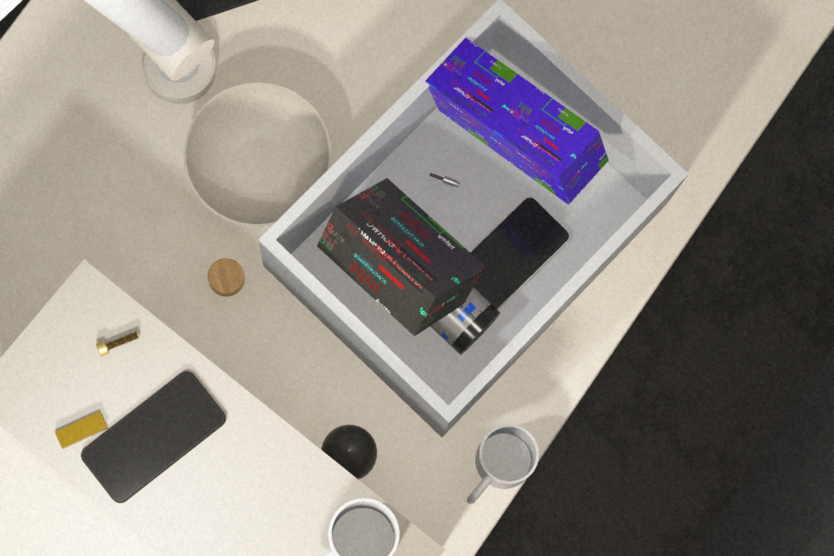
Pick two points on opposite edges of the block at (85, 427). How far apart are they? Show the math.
Real size: about 5.1 cm
Edges: (58, 440), (103, 420)
Apparent size = sqrt((103 - 58)^2 + (440 - 420)^2) = 49 px
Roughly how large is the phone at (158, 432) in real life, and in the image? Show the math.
Real size: about 14.6 cm
Edges: (98, 480), (208, 393)
Apparent size = sqrt((208 - 98)^2 + (480 - 393)^2) = 140 px
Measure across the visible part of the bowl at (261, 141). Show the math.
Real size: about 17.4 cm
Edges: (201, 201), (304, 99)
Apparent size = sqrt((304 - 201)^2 + (201 - 99)^2) = 145 px
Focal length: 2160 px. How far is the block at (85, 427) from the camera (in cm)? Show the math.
Depth = focal length * real size / apparent size = 2160 * 5.1 / 49 = 224.8 cm
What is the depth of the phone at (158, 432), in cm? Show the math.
Depth = focal length * real size / apparent size = 2160 * 14.6 / 140 = 225.3 cm
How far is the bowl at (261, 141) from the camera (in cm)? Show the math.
Depth = focal length * real size / apparent size = 2160 * 17.4 / 145 = 259.2 cm
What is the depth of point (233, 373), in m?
2.60
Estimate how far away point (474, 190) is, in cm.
264.5
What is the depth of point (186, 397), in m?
2.28
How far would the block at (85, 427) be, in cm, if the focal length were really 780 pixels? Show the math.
Depth = focal length * real size / apparent size = 780 * 5.1 / 49 = 81.2 cm
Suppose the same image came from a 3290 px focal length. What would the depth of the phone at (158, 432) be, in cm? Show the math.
Depth = focal length * real size / apparent size = 3290 * 14.6 / 140 = 343.1 cm
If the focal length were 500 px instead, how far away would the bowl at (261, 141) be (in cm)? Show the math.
Depth = focal length * real size / apparent size = 500 * 17.4 / 145 = 60.0 cm
